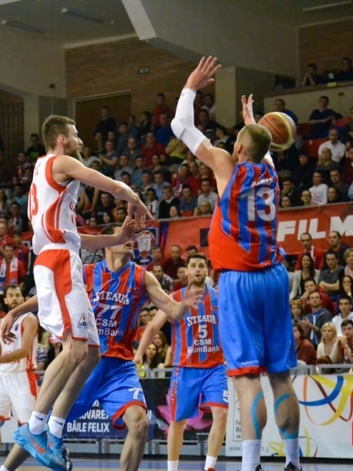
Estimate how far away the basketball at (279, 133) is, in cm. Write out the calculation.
Opposite edges: (268, 112), (287, 149)
True span ≈ 30.2 cm
Apparent span = √((287 − 268)² + (149 − 112)²) = 42 px
Focal length ≈ 1060 px
Distance from the camera = focal length × true span ÷ apparent span = 1060 × 30.2 ÷ 42 = 762.2 cm
